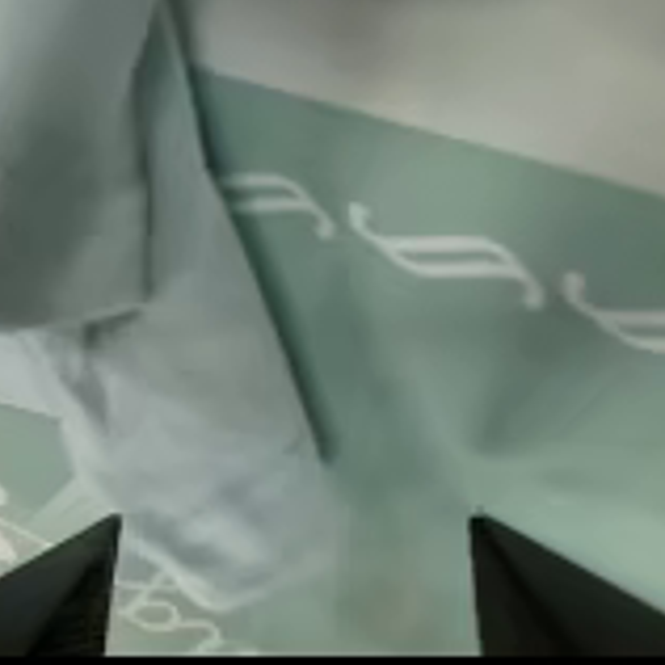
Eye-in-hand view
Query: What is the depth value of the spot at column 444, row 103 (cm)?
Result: The camera is 14.1 cm from the spot at column 444, row 103.
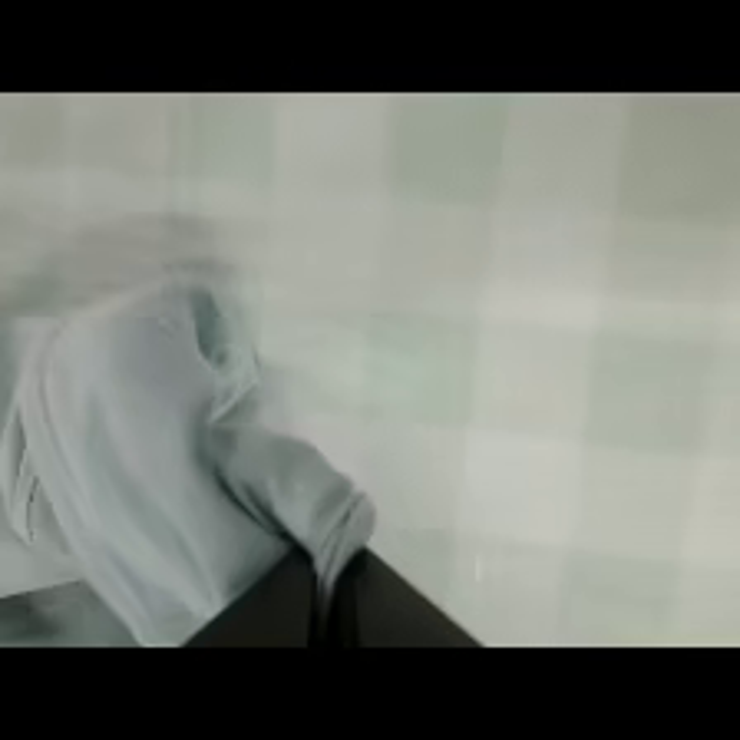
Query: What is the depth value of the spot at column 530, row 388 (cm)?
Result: The camera is 26.5 cm from the spot at column 530, row 388.
